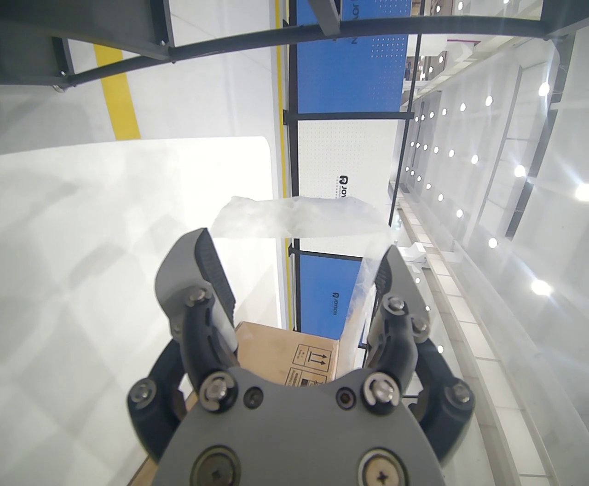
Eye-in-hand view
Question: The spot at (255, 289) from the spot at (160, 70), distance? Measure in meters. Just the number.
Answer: 0.98

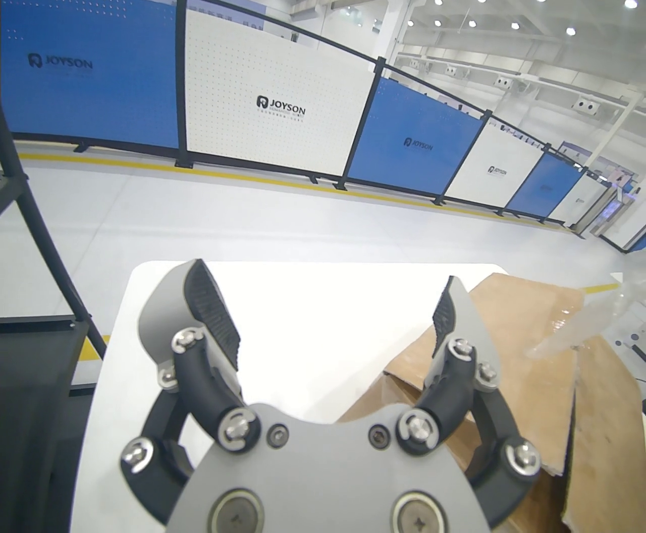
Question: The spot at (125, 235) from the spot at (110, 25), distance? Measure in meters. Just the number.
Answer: 1.35

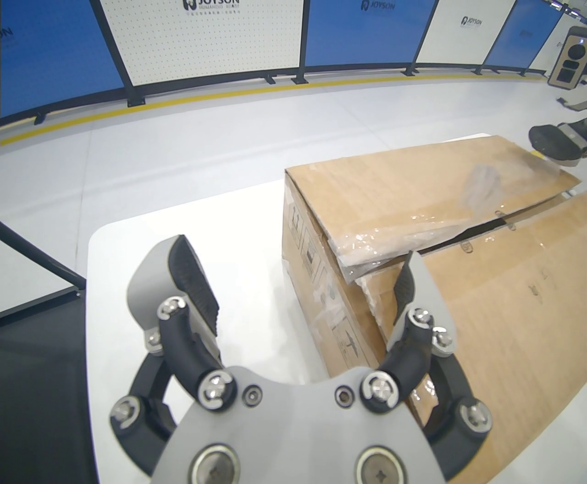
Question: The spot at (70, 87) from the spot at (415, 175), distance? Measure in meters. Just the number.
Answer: 2.40

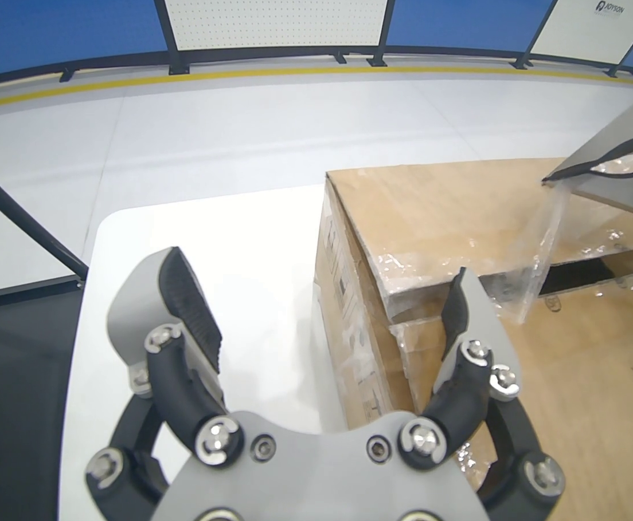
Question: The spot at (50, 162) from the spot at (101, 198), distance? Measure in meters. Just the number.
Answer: 0.43

